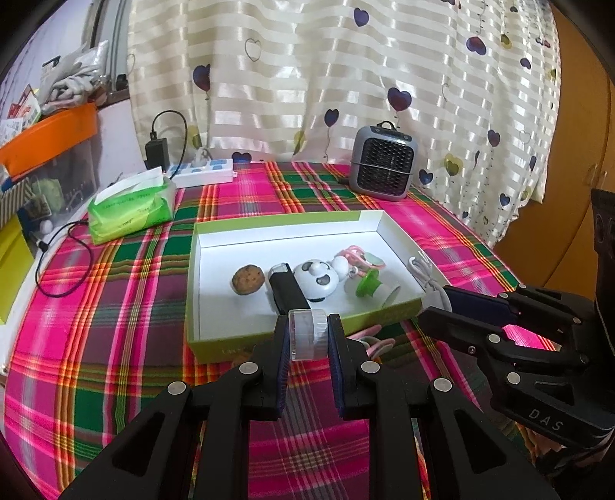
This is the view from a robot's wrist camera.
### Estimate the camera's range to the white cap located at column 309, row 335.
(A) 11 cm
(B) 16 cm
(A) 11 cm

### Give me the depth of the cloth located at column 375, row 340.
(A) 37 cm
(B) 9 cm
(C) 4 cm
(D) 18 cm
(D) 18 cm

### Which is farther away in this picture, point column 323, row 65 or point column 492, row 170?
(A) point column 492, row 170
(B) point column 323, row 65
(A) point column 492, row 170

